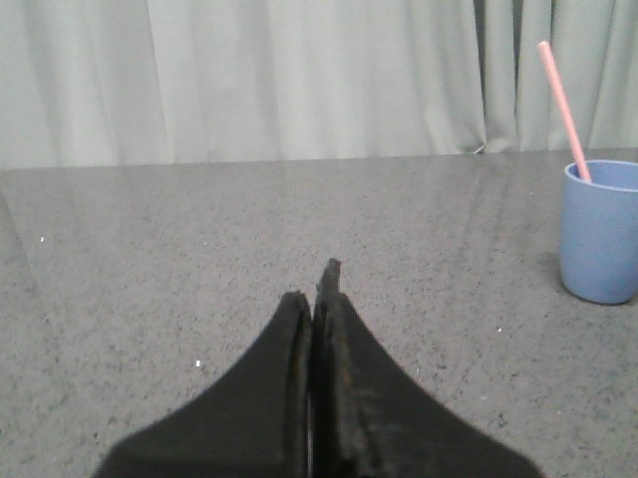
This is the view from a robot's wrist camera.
Q1. So how far away from us is the spot at pixel (274, 298) in this picture?
A1. Depth: 42.7 centimetres.

Q2. So how far away from us is the spot at pixel (17, 384) in this picture?
A2. Depth: 33.8 centimetres.

Q3. So how far away from us is the spot at pixel (481, 20) in this picture?
A3. Depth: 74.6 centimetres.

Q4. So how far away from us is the spot at pixel (489, 350) in this picture?
A4. Depth: 35.6 centimetres.

Q5. So how far away from us is the spot at pixel (208, 35) in this picture?
A5. Depth: 74.0 centimetres.

